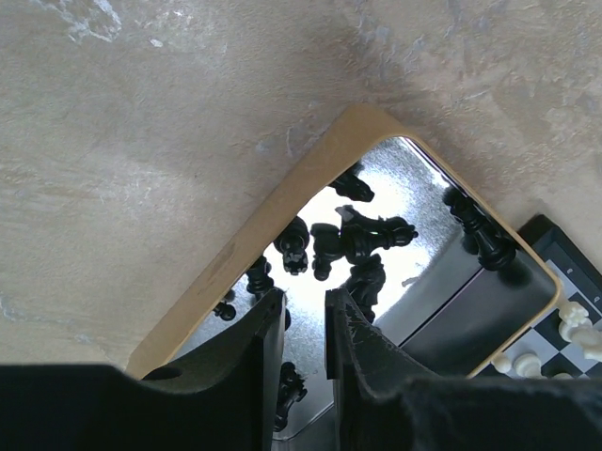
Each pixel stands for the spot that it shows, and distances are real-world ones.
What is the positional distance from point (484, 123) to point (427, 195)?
0.042 meters

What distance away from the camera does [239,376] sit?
73 mm

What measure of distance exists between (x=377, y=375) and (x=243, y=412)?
0.082ft

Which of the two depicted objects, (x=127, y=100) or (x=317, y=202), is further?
(x=317, y=202)

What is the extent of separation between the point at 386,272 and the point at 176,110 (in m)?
0.126

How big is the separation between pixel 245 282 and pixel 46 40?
4.94 inches

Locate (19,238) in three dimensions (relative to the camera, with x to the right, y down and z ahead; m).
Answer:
(-0.124, 0.006, 0.187)

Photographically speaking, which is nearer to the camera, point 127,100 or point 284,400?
point 127,100

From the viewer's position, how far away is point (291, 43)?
161 mm

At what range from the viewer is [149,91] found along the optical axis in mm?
165

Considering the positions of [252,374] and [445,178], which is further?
[445,178]

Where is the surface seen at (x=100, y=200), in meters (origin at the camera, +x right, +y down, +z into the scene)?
(-0.087, -0.011, 0.182)

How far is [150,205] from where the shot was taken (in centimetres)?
18.5

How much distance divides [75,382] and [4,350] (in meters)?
0.227

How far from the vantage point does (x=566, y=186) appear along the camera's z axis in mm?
200

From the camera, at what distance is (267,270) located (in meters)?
0.200

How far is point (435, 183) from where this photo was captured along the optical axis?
0.191m

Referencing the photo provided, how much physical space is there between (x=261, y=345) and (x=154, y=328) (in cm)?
13.8

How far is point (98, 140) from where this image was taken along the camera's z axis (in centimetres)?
17.1

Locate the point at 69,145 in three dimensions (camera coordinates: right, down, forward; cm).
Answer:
(-9.4, -3.3, 17.1)

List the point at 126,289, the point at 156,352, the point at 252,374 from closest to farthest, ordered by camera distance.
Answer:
the point at 252,374 → the point at 156,352 → the point at 126,289

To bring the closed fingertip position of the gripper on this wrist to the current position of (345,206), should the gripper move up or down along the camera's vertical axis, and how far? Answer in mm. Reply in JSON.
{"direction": "up", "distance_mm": 36}

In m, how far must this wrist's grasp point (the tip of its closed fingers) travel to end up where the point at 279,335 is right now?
0.029

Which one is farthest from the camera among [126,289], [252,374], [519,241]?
[126,289]

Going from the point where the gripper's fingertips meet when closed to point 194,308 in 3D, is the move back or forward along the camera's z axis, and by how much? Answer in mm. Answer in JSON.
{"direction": "forward", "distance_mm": 25}

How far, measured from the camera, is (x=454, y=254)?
208 millimetres

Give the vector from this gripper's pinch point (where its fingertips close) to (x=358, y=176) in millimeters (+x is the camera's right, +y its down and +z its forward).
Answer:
(23, -49, 38)
